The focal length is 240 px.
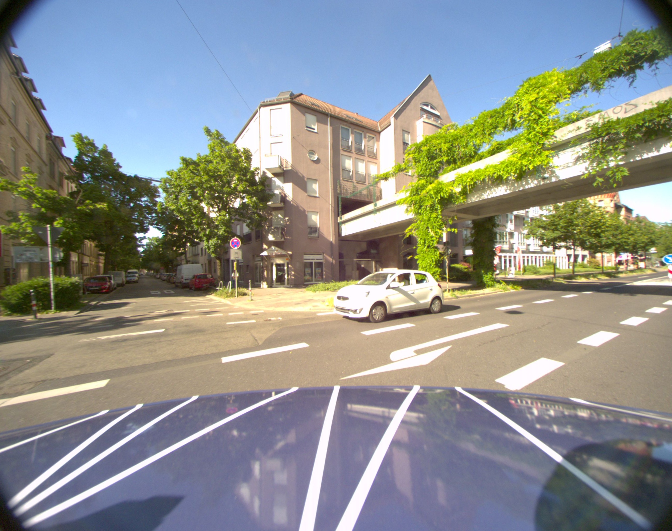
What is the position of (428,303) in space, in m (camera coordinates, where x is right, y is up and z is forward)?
(2.87, -1.12, 7.43)

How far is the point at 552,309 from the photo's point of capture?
915 centimetres

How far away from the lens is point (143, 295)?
17.1 meters

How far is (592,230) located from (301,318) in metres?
29.8

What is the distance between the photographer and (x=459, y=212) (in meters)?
12.6

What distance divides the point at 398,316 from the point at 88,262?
2167 inches

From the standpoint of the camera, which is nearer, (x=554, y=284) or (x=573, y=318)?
(x=573, y=318)

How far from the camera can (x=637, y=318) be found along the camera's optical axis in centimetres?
733

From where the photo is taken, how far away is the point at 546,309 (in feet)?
30.5

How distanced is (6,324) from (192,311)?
548 cm

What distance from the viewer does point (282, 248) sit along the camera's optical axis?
19335 mm

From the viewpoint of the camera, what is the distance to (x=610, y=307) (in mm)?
9456

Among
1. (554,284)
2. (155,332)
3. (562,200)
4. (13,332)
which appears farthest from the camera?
(554,284)

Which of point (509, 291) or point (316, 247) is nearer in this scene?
point (509, 291)

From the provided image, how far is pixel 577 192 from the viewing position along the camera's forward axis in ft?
35.2

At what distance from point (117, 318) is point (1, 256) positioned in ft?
41.1

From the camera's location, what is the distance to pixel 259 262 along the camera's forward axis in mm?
21243

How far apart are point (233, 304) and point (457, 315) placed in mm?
10005

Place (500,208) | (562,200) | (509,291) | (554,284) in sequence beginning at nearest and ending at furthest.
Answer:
(562,200) → (500,208) → (509,291) → (554,284)

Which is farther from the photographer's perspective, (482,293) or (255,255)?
(255,255)

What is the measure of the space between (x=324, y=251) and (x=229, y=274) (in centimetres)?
1512

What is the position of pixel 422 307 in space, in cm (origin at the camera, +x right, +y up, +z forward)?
(261, -121, 727)

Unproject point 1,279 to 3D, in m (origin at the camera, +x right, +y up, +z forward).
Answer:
(-21.59, -0.70, 15.17)
